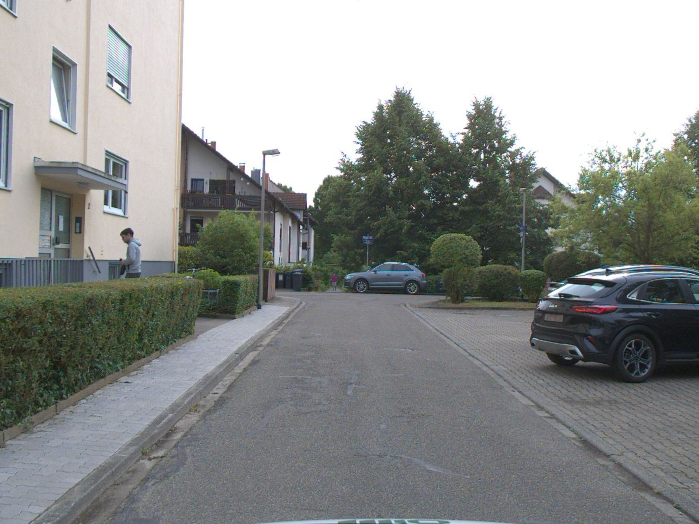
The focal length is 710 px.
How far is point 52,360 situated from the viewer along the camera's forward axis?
6426 millimetres

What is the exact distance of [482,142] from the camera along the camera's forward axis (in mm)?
41323

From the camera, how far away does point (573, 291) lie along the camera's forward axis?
1082 cm

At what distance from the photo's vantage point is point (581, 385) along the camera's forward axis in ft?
30.6

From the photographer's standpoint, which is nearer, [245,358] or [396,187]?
[245,358]

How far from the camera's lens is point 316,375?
9344 mm

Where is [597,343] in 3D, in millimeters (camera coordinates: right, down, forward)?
(3341, 1046, 9466)

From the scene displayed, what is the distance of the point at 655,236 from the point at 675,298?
17.9 meters

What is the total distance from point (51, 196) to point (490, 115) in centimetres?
3226

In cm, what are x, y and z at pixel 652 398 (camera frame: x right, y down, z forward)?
(372, 160, 861)

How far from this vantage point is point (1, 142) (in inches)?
449

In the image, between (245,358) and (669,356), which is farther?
(245,358)

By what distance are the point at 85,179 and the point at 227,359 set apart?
4.97 meters

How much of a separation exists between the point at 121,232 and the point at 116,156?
177cm

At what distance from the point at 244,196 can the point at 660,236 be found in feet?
110

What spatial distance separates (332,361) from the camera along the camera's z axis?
1054 cm

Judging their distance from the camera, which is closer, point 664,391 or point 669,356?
point 664,391

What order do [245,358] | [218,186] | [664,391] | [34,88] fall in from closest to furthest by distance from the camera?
1. [664,391]
2. [245,358]
3. [34,88]
4. [218,186]

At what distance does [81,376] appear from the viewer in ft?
22.5

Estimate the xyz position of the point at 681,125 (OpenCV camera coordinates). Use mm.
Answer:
(20138, -7925, 42526)

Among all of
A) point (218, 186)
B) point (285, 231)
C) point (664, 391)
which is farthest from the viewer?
point (285, 231)

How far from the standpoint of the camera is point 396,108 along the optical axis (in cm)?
4145

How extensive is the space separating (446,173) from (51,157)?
2980 cm
